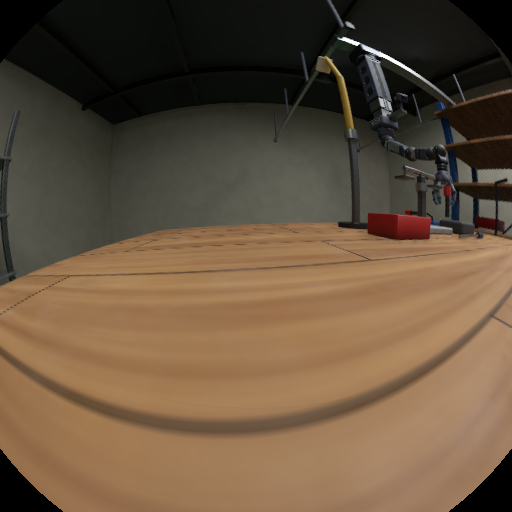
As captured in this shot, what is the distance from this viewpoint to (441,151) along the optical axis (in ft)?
1.61

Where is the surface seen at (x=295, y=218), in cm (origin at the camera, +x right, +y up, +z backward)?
(108.1, 102.7, -514.3)

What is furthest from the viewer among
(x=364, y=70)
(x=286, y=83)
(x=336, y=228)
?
(x=286, y=83)

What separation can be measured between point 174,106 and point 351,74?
182.51 inches

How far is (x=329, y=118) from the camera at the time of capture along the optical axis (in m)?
4.55

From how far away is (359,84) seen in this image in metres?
2.83

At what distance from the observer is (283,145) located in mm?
4661

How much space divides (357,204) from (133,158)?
19.669 ft

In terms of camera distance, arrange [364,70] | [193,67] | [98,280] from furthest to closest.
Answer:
[193,67]
[364,70]
[98,280]

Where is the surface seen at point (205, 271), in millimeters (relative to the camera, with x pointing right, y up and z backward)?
(-39, -12, -144)

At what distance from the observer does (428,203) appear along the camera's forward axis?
3669 millimetres

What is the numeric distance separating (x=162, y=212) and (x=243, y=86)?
394.1cm

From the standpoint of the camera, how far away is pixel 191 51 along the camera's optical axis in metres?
1.97

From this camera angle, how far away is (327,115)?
452.3cm

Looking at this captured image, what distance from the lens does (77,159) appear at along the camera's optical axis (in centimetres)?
277.7

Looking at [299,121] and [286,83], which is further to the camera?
[299,121]

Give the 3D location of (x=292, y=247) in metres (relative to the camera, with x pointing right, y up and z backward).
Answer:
(0.044, 0.010, -0.229)

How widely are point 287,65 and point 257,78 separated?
2.694 feet

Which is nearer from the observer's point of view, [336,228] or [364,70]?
[336,228]

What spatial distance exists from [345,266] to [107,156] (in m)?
6.62

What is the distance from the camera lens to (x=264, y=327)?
70mm

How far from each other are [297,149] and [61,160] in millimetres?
5967

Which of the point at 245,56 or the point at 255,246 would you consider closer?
the point at 255,246
